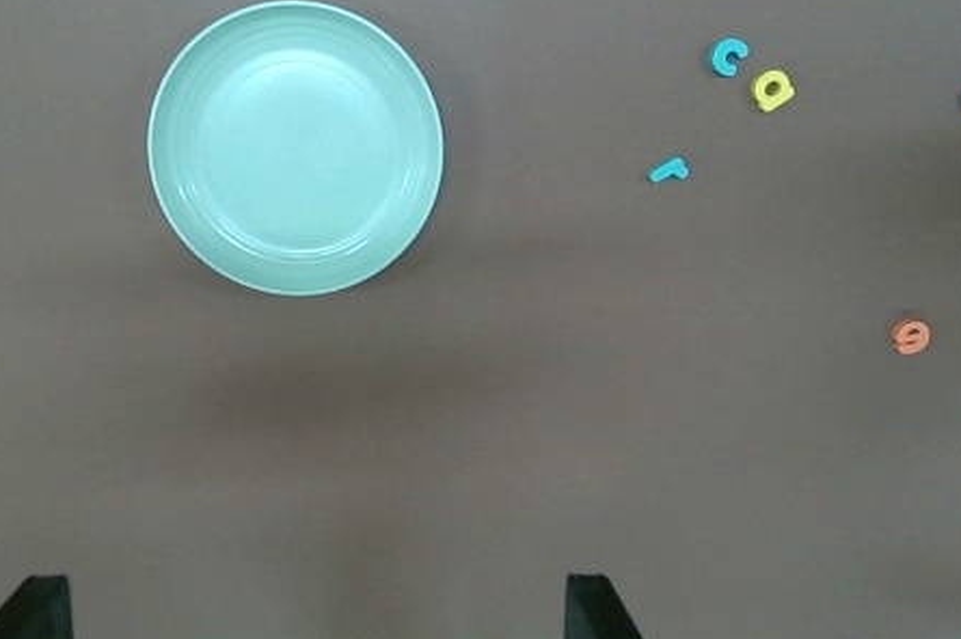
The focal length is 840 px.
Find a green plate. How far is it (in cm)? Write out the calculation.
Location: (296, 137)
Opposite edges: (147, 147), (441, 147)
Span in the image = 441 - 147 = 294 px
True span ≈ 19.7 cm
Distance = focal length * true span / span in the image = 840 * 19.7 / 294 = 56.3 cm
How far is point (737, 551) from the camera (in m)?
0.681
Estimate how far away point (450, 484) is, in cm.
65.8
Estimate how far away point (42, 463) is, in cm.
64.5
